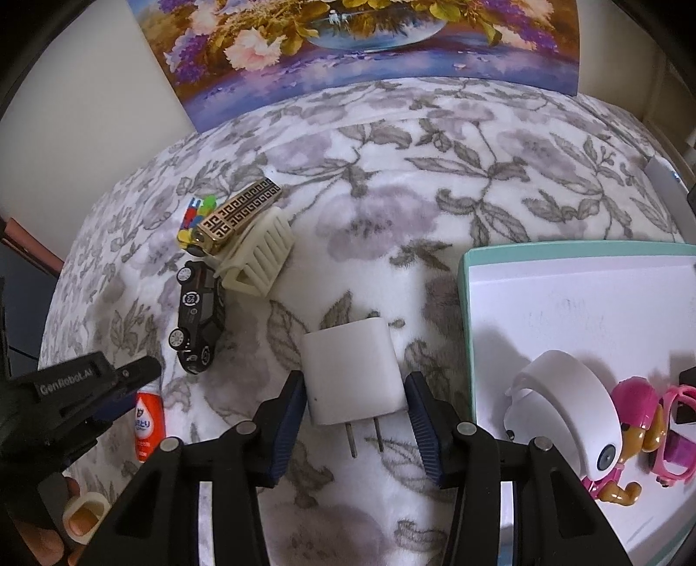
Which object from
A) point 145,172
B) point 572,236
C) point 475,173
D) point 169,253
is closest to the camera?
point 572,236

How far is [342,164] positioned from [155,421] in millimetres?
239

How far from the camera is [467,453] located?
0.066 metres

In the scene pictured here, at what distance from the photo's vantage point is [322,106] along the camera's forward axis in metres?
0.240

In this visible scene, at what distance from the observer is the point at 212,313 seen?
0.145m

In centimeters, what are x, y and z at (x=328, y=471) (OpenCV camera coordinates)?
(-1.2, 8.3, 11.6)

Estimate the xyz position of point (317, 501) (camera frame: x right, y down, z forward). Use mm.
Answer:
(-18, 100, 110)

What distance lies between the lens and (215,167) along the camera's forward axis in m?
0.245

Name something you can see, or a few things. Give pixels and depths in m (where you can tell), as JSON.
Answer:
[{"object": "white plug charger", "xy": [351, 369], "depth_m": 0.108}, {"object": "teal-rimmed white tray", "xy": [467, 305], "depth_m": 0.101}, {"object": "black toy car", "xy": [197, 317], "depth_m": 0.137}, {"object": "gold lighter", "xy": [237, 218], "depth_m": 0.151}, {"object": "pink toy pup", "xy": [630, 435]}, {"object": "flower painting", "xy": [348, 44]}]

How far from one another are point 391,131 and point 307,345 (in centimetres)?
18.5

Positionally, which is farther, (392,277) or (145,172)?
(145,172)

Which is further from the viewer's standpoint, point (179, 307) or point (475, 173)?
point (475, 173)

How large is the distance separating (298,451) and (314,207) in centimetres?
15.5

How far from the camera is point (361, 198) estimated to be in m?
0.169

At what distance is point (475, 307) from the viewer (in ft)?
0.413

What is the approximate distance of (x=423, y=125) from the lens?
0.611 feet

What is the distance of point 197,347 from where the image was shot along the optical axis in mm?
132

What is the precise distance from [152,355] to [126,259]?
0.162 m
